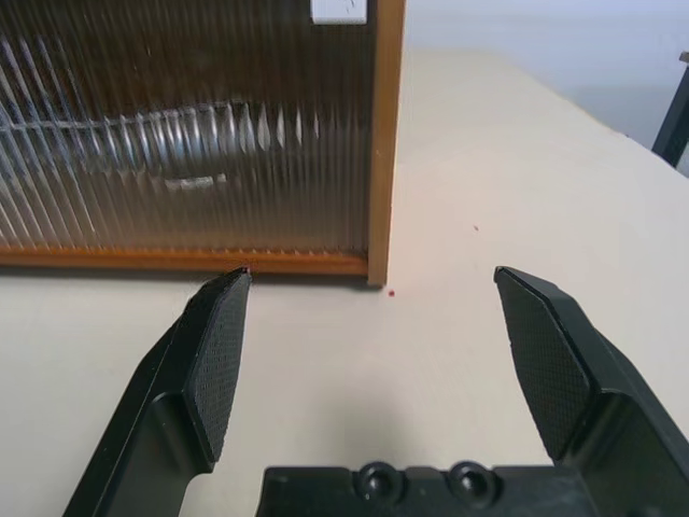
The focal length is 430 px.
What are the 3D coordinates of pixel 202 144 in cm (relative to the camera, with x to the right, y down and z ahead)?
(-5.9, -4.9, 18.3)

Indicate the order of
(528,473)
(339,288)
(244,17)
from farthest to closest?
(339,288) > (244,17) > (528,473)

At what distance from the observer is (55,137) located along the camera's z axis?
0.183 m

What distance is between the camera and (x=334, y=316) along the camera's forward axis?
20.6 cm

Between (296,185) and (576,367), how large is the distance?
0.475ft

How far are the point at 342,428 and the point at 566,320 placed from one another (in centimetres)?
10.4

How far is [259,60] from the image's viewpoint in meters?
0.161

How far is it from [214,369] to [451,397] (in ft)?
0.392

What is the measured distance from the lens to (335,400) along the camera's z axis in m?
0.169

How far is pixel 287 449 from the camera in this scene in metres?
0.153

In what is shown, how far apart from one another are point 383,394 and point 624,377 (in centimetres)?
11.2

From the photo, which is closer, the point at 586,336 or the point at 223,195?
the point at 586,336

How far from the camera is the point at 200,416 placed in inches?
2.74

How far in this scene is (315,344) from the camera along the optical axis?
0.192 m

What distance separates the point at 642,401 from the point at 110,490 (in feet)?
0.258

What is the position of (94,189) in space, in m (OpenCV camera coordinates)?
(-0.114, -0.032, 0.197)

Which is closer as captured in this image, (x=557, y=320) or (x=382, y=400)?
(x=557, y=320)

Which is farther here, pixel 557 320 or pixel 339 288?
pixel 339 288

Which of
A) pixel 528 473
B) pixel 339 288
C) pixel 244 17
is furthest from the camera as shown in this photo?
pixel 339 288

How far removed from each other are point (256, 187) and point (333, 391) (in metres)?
0.096

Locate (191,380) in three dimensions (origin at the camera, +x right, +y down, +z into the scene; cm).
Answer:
(-2.4, 2.0, 6.8)

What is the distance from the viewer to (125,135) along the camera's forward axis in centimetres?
18.2

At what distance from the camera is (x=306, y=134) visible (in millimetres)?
178
